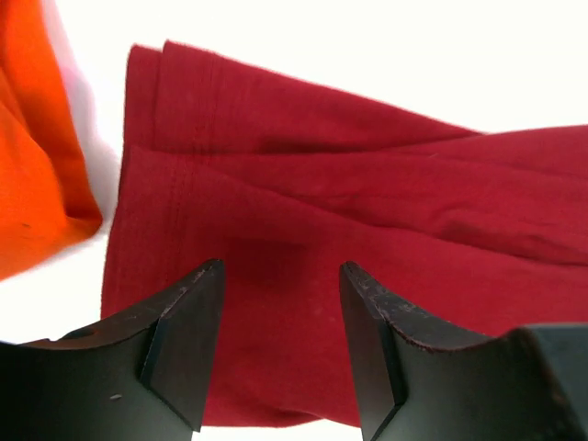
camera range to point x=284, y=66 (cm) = 16.9
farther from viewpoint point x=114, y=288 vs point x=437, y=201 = point x=437, y=201
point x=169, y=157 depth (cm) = 14.9
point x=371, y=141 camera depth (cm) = 17.2
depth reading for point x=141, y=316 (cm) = 8.6
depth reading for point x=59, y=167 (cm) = 14.0
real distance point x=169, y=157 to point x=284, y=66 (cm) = 6.9
